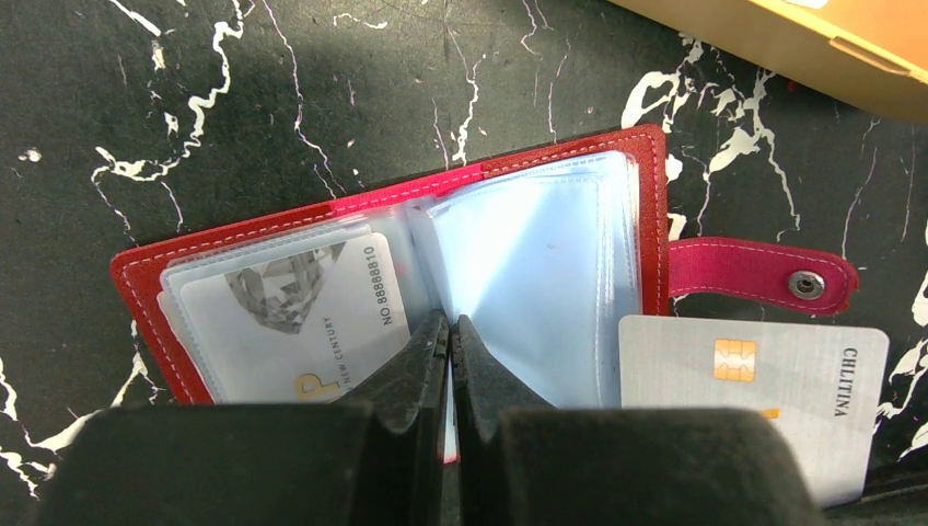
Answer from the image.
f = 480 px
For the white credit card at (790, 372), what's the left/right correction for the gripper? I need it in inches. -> Centering the tool tip on the white credit card at (790, 372) calls for a sideways translation of 3.1 inches to the right.
